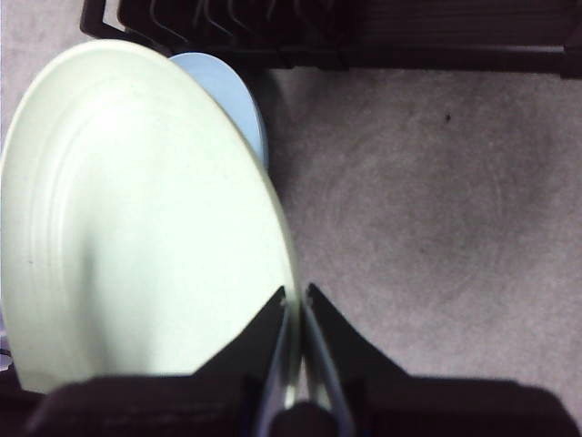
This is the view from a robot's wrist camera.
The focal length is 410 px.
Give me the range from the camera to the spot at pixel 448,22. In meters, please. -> 0.261 m
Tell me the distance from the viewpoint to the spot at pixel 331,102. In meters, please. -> 0.311 m
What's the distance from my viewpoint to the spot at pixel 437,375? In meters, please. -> 0.265 m
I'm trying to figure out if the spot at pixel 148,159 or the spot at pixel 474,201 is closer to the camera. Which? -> The spot at pixel 148,159
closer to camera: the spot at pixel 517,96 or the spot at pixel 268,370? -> The spot at pixel 268,370
